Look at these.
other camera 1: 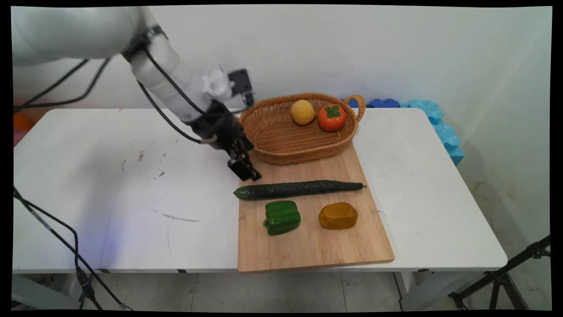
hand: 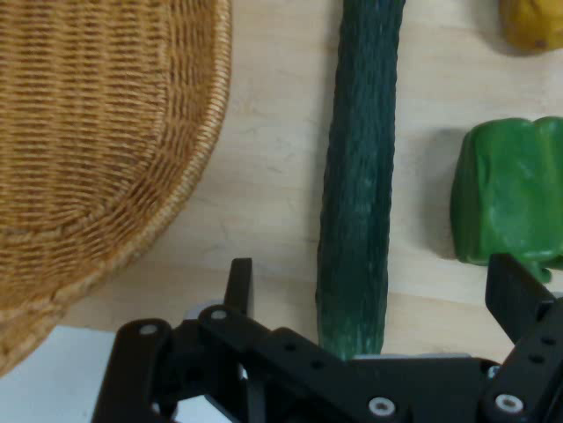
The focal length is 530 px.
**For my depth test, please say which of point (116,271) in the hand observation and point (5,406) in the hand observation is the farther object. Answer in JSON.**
{"value": "point (5,406) in the hand observation"}

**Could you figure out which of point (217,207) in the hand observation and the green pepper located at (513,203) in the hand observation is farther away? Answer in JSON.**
{"value": "point (217,207) in the hand observation"}

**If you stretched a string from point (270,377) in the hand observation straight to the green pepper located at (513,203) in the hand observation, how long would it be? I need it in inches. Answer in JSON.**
{"value_in": 7.6}

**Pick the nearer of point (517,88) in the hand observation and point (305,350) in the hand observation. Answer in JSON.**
{"value": "point (305,350) in the hand observation"}

